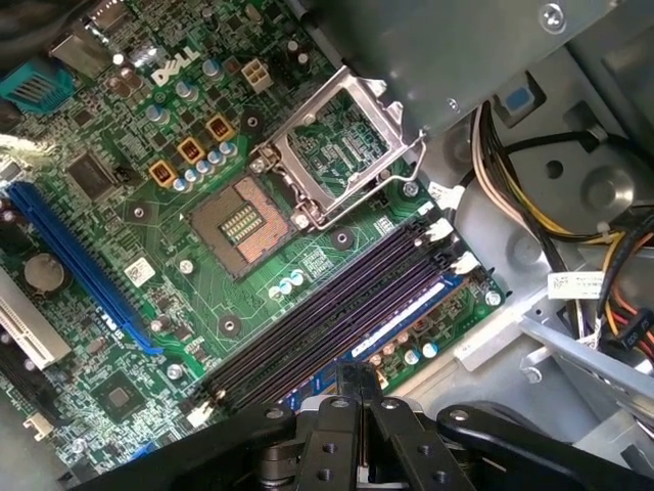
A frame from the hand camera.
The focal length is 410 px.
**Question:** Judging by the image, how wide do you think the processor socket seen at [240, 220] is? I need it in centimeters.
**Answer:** 4.1

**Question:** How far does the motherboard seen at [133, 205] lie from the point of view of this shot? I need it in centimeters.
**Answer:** 20.9

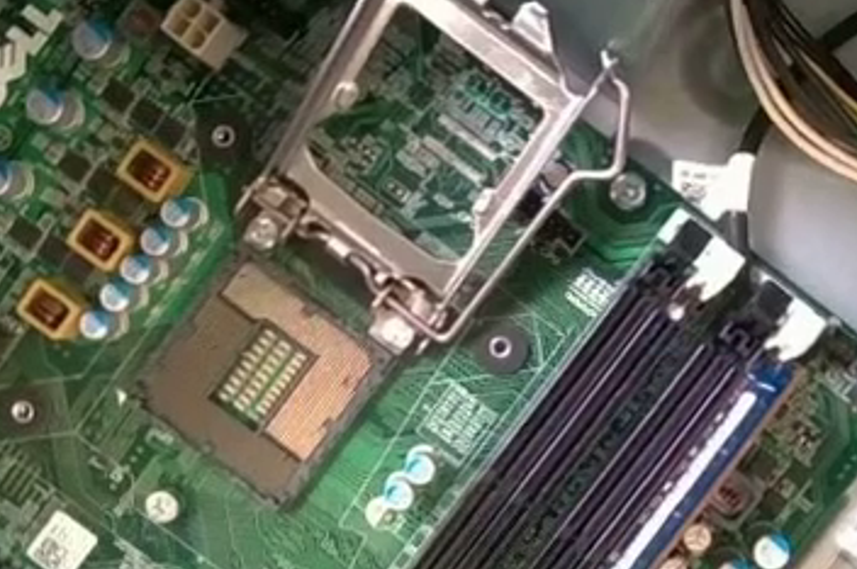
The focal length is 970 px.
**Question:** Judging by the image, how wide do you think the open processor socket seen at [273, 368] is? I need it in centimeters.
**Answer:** 4.0

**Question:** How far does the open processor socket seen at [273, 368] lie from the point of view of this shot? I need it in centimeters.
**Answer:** 21.1

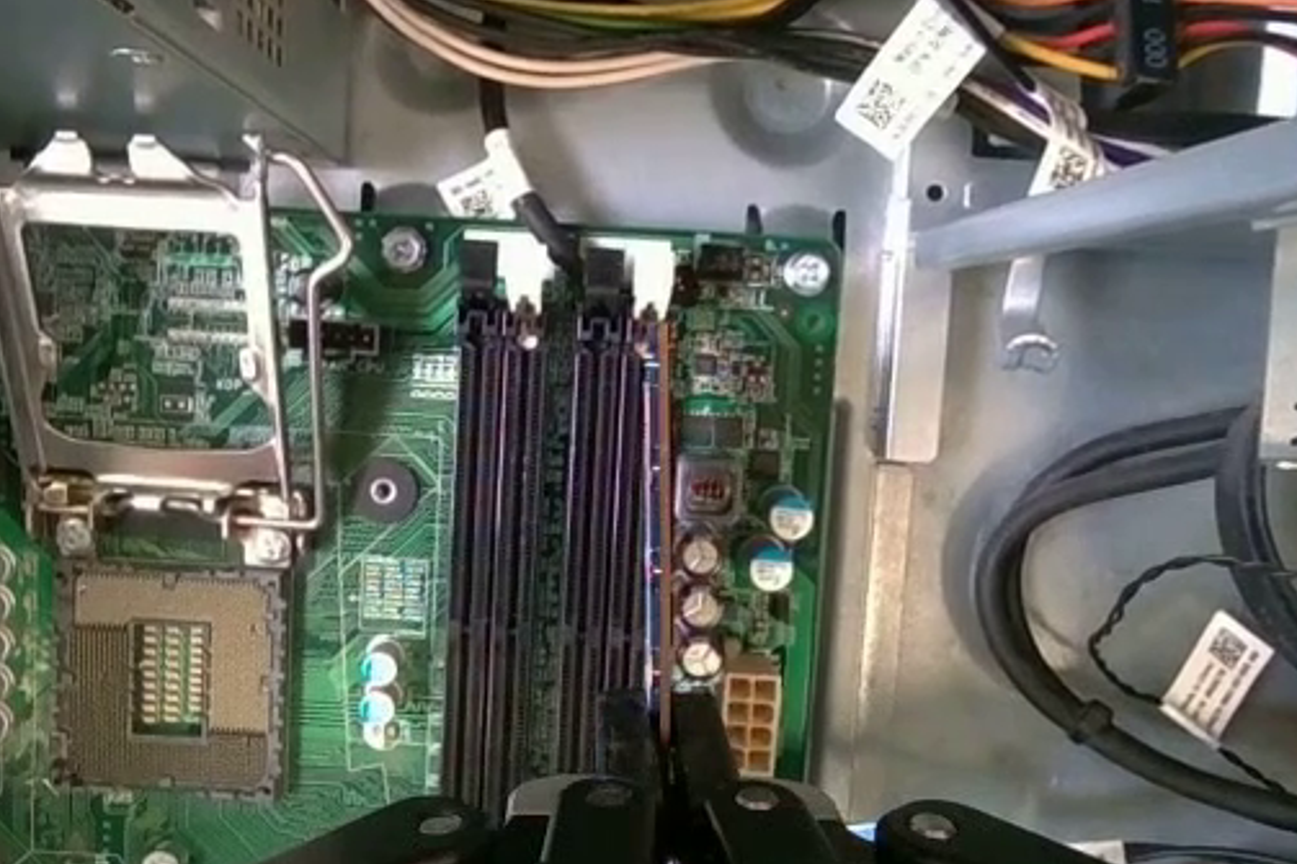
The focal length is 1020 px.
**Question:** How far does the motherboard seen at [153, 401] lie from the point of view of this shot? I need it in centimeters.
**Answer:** 18.4

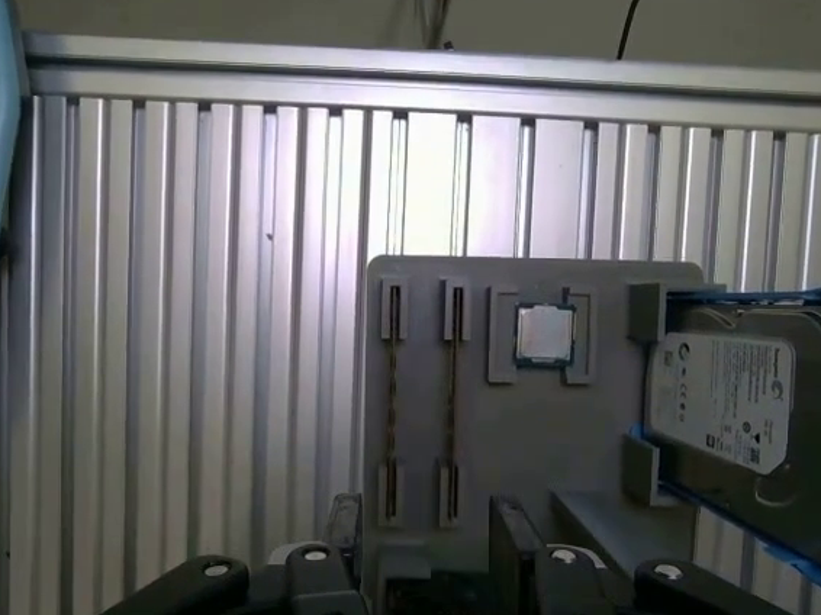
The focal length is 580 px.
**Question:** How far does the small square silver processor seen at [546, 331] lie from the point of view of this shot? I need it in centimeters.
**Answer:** 33.7

